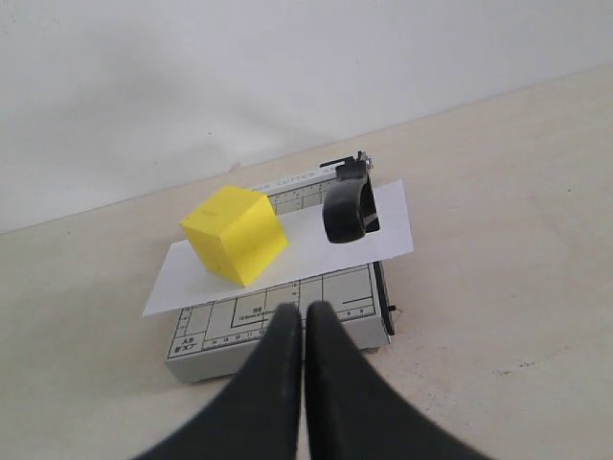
What direction, left or right, puts the gripper in line with the cube?

left

Is the paper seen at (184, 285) still farther away than 20 cm along the line the tool tip is pointing? Yes or no?

yes

What forward advance puts the fingertips level with the cube in cm? A rough figure will do. Digits only.

26

